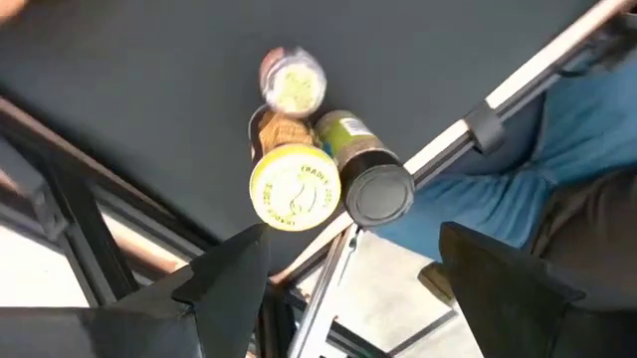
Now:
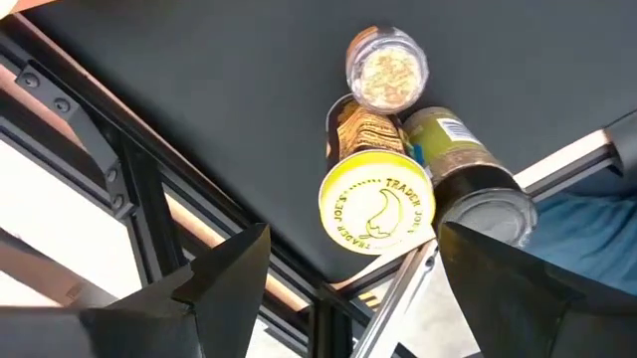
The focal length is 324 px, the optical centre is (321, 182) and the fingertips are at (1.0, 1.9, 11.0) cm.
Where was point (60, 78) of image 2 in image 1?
out of view
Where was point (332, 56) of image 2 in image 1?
[247, 73]
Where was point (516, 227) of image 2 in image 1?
[401, 196]
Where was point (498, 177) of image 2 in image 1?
[385, 157]
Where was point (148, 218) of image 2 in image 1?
[86, 233]
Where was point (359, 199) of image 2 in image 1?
[281, 185]
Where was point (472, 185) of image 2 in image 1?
[366, 165]
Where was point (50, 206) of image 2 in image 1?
out of view
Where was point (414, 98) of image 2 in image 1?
[317, 103]
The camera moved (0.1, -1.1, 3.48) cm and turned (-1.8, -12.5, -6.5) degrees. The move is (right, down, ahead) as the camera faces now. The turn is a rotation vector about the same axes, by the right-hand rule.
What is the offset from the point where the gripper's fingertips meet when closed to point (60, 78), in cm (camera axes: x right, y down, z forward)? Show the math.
Match in image 1: out of view, so can't triangulate
Depth ≈ 19.6 cm
Right of the camera ≈ -16.0 cm
Down from the camera ≈ -6.4 cm
Offset = (right, down, depth) - fingertips = (-16.0, -6.4, 19.6) - (1.0, 1.9, 11.0) = (-17.0, -8.3, 8.6) cm
Would closing now pinch that exact spot? no
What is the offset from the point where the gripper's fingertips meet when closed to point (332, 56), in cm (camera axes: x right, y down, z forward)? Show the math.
Match in image 1: (247, 73)
Lens distortion: small
Without the rotation = (247, 73) rotated by (1.8, 12.5, 6.5) degrees = (332, 60)
Disparity in y = 60 - 56 = 4 px, too small to triangulate
Depth ≈ 20.1 cm
Right of the camera = (x - centre x) × depth / focal length = (332 - 321) × 20.1 / 324 = 0.7 cm
Down from the camera = (y - centre y) × depth / focal length = (56 - 182) × 20.1 / 324 = -7.8 cm
Offset = (right, down, depth) - fingertips = (0.7, -7.8, 20.1) - (1.0, 1.9, 11.0) = (-0.3, -9.7, 9.1) cm
Would closing now pinch that exact spot? no
